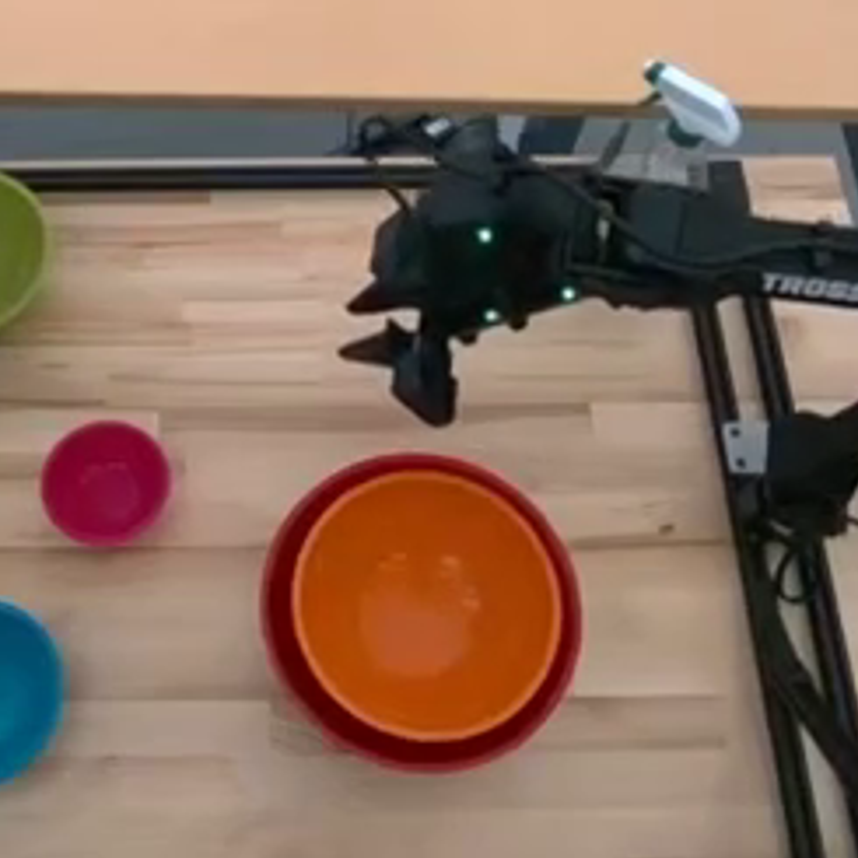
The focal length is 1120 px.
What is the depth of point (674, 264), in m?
0.670
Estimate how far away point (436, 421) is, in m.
0.776
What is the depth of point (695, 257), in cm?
67.1
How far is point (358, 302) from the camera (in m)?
0.871
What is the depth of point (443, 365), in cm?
77.4
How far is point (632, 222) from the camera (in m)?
0.690
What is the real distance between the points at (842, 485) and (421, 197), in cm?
41.1
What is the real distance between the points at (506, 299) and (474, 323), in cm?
3.5
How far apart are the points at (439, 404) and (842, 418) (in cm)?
35.0
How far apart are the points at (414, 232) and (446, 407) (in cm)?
12.2
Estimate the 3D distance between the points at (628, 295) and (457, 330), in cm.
14.0
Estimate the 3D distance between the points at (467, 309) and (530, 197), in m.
0.117
